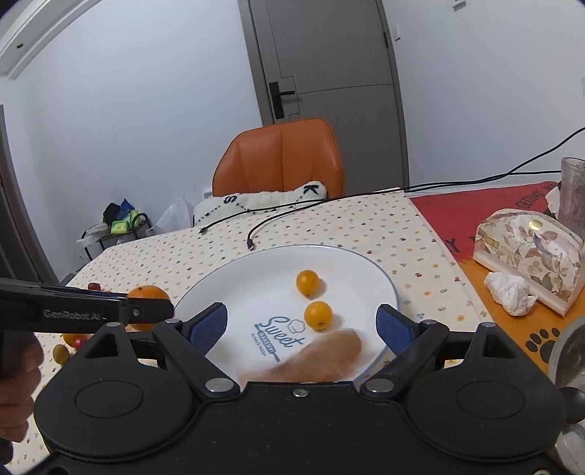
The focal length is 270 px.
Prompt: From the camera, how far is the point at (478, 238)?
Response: Somewhere near 26.3cm.

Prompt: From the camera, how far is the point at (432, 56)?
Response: Somewhere near 91.9cm.

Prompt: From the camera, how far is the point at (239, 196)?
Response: Somewhere near 84.3cm.

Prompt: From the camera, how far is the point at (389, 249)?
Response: Somewhere near 33.9cm.

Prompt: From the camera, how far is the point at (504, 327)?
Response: Somewhere near 18.6cm.

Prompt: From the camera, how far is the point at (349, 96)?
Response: Somewhere near 146.8cm.

